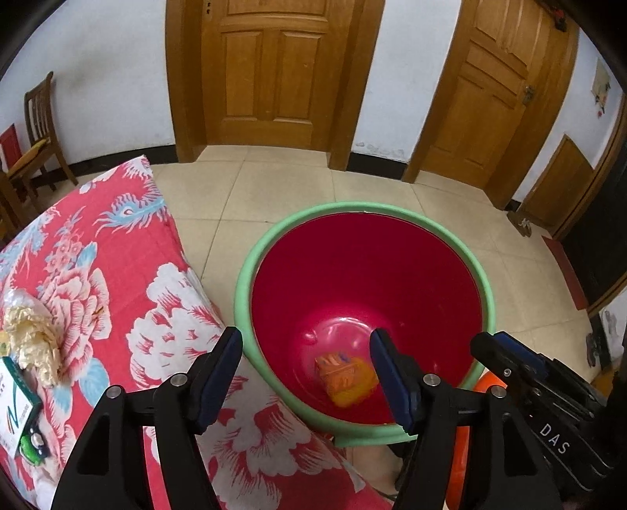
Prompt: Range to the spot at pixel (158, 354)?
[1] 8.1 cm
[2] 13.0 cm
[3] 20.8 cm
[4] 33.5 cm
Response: 2

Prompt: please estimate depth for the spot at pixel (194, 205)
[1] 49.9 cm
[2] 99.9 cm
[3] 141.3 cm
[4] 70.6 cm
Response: 2

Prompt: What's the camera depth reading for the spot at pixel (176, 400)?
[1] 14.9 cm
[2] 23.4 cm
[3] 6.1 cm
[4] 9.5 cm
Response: 3

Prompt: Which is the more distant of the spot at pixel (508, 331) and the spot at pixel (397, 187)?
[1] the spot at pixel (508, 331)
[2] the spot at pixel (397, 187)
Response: 2

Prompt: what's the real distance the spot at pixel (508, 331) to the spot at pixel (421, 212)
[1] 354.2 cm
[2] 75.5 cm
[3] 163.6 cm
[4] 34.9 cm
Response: 2

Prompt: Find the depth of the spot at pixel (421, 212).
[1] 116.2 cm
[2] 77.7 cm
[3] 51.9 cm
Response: 1

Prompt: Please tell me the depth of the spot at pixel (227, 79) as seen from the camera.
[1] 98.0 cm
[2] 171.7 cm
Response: 1

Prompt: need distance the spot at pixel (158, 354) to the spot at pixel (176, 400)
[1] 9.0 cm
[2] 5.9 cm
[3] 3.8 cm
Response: 1

